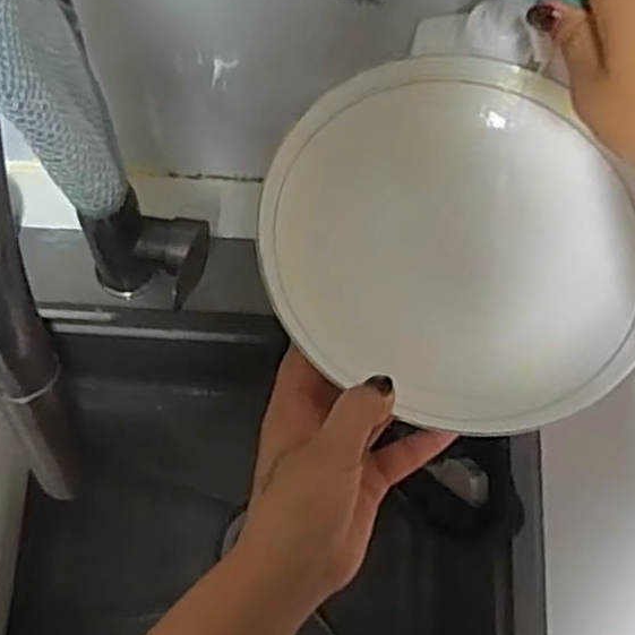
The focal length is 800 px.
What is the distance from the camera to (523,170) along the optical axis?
1.537ft

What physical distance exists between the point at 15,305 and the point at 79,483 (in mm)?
602

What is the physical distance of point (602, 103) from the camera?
1.160 ft

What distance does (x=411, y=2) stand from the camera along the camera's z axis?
0.52 metres

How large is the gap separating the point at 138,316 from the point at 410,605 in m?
0.38

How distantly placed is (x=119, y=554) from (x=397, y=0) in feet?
1.98

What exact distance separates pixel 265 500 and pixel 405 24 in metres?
0.32

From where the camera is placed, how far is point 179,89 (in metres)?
0.60

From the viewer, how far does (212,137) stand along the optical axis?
0.65 metres

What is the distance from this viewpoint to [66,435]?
79.6 cm

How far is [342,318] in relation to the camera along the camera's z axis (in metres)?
0.43

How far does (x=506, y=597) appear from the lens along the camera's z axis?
0.60 metres

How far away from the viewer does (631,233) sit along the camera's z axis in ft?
1.47

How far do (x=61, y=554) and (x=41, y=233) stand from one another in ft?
1.16

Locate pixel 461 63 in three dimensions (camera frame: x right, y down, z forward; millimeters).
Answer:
(74, -136, 468)

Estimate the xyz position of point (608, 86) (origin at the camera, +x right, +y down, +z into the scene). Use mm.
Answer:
(113, -90, 352)

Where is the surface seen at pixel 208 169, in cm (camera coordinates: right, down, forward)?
(-9.4, -12.2, 67.9)

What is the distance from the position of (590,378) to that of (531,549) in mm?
238
